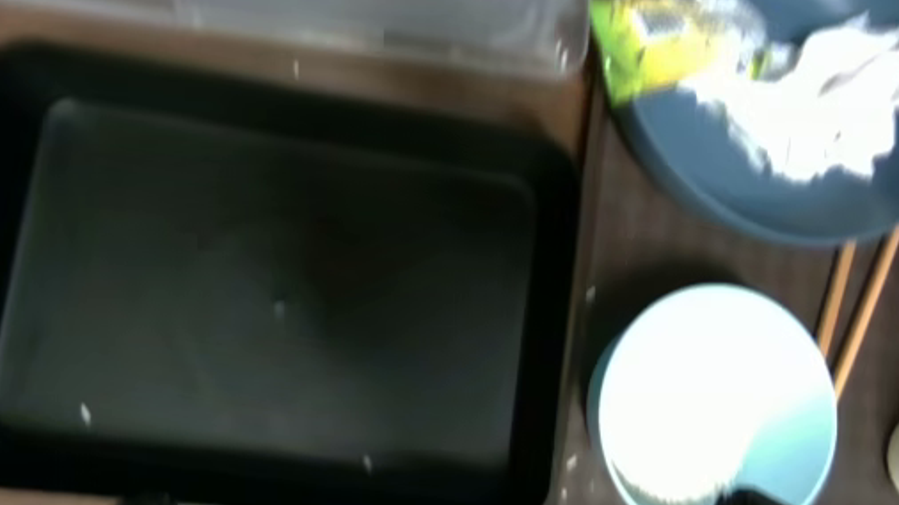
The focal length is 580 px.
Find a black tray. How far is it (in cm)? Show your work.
Pixel: (246, 296)
Edge pixels: (213, 502), (258, 87)
Span in the image = √((258 − 213)² + (502 − 87)²) = 417 px
Real span ≈ 19.5 cm
Depth = focal length × real span / span in the image = 580 × 19.5 / 417 = 27.1 cm
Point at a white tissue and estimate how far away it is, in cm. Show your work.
Pixel: (814, 118)
Edge pixels: (823, 31), (873, 169)
Span in the image = √((873 − 823)² + (169 − 31)²) = 147 px
Real span ≈ 8.2 cm
Depth = focal length × real span / span in the image = 580 × 8.2 / 147 = 32.4 cm
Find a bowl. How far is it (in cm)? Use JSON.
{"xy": [715, 349], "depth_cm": 31.2}
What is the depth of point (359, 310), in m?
0.292
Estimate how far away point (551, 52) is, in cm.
31.7
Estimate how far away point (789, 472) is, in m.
0.284
